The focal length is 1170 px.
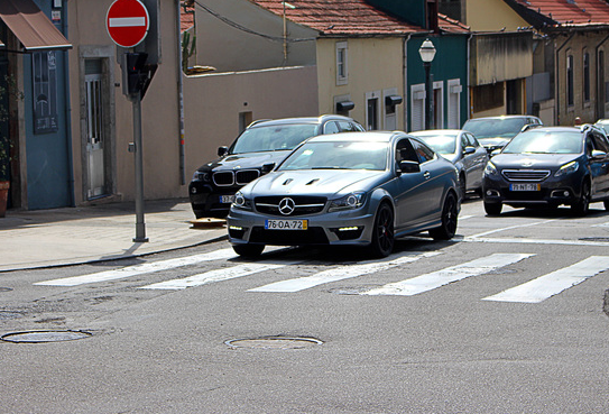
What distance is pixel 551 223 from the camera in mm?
19093

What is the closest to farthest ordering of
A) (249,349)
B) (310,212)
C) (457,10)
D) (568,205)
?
1. (249,349)
2. (310,212)
3. (568,205)
4. (457,10)

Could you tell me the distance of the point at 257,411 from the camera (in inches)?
258

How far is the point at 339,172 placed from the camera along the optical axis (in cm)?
1450

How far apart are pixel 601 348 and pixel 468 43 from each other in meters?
33.5

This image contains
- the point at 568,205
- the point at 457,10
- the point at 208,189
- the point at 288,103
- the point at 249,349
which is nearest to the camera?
the point at 249,349

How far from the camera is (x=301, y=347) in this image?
27.7 ft

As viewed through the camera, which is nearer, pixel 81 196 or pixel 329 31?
pixel 81 196

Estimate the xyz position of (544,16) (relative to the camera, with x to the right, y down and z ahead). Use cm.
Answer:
(1012, -804, 4904)

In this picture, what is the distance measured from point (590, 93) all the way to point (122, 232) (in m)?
43.2

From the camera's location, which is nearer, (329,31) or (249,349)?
(249,349)

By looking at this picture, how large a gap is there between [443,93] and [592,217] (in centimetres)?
1898

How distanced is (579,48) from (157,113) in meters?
34.7

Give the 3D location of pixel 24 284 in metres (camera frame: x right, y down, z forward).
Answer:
(-2.83, 0.78, 11.83)

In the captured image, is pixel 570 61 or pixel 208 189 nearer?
pixel 208 189

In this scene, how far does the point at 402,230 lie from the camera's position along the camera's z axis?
14.7 m

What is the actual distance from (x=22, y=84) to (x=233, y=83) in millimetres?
7086

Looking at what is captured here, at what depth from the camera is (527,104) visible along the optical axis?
48.0 metres

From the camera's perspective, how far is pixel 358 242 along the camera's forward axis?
13.5m

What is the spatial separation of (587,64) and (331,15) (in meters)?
26.1

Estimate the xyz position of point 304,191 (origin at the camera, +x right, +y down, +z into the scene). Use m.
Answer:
(0.00, -0.18, 13.63)

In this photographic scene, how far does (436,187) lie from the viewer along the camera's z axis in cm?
1588

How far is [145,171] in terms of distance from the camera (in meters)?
23.4
